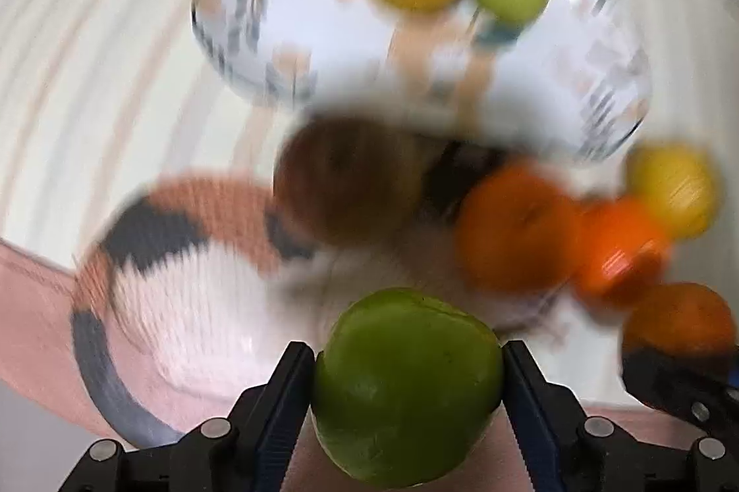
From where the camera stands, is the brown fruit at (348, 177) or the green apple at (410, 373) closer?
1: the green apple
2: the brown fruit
1
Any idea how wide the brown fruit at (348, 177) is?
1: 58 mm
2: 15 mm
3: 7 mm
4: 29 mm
1
